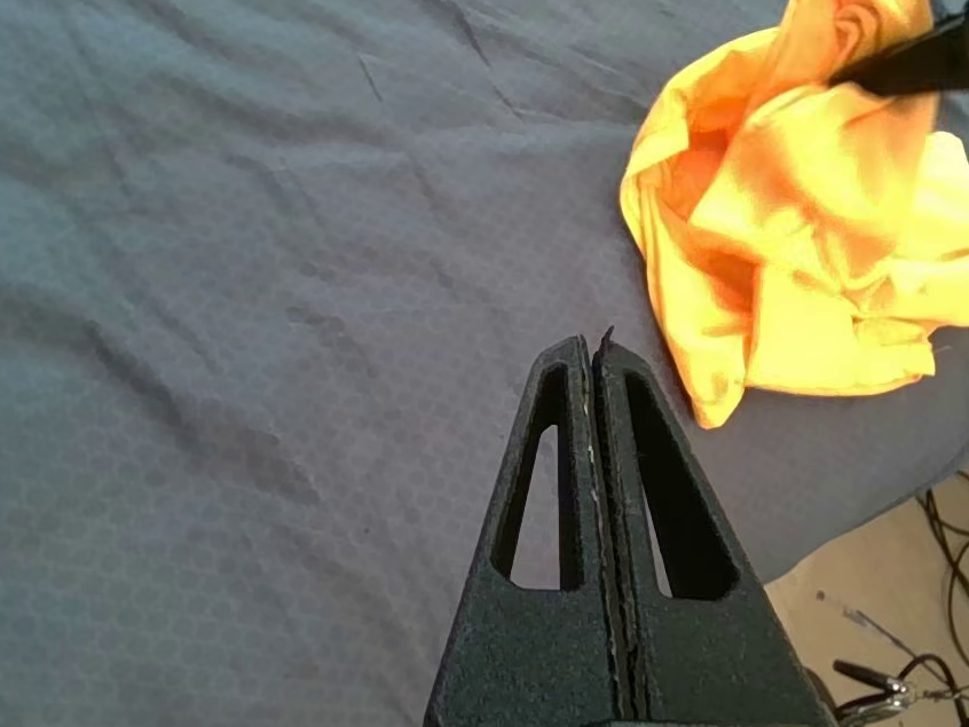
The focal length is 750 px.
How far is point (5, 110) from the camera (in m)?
0.258
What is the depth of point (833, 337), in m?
0.391
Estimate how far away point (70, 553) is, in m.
0.224
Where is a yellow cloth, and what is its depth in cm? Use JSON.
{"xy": [810, 215], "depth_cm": 35.1}
